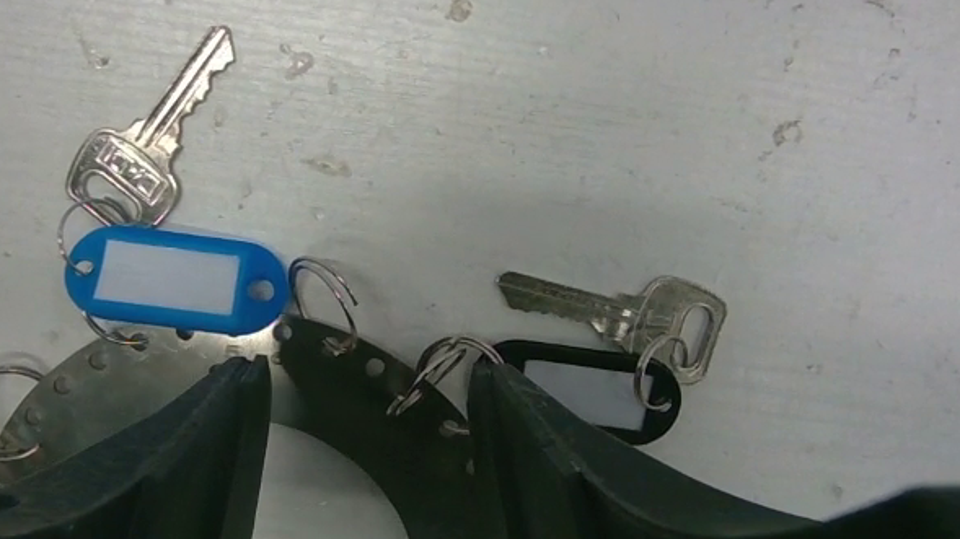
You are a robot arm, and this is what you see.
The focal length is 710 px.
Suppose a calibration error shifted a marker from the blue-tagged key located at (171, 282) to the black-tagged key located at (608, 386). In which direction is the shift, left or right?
right

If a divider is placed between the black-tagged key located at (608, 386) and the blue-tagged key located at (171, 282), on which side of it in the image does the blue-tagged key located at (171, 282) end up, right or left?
left

